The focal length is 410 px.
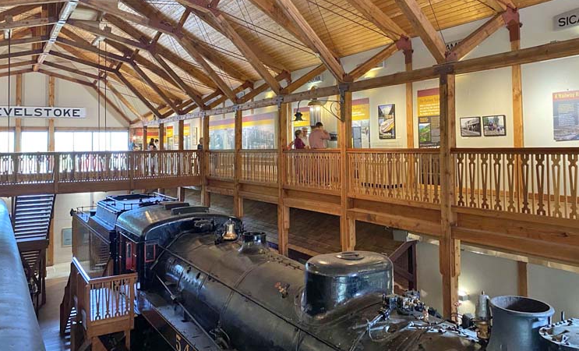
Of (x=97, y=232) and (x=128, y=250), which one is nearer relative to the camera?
(x=128, y=250)

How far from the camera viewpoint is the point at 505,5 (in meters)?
7.20

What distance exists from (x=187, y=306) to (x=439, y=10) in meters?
7.05

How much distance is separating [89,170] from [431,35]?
9.88m

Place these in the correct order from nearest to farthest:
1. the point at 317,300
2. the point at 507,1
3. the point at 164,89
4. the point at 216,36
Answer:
the point at 317,300
the point at 507,1
the point at 216,36
the point at 164,89

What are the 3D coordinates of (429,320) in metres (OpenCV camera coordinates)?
(1.01, 1.04, 2.93)

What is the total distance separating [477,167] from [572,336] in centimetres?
476

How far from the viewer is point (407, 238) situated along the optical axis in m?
8.45

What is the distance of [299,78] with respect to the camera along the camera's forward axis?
37.2ft

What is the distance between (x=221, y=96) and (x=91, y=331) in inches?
417

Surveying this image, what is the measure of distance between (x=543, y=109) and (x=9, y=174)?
490 inches

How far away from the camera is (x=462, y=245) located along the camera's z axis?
268 inches

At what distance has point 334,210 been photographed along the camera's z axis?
878 cm

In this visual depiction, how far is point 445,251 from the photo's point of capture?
6.53 metres

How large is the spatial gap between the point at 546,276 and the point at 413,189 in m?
2.77

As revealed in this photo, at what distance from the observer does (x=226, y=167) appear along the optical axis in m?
12.9

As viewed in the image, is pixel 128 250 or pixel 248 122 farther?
pixel 248 122

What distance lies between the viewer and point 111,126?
68.6 feet

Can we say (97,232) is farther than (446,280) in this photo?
Yes

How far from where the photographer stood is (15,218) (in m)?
13.0

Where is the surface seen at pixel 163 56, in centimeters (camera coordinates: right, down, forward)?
(-407, -383, 1317)

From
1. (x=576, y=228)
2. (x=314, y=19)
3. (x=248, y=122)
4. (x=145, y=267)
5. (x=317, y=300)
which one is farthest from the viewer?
(x=248, y=122)

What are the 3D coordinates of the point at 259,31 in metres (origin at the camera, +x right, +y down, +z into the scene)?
(-0.78, -3.77, 10.72)
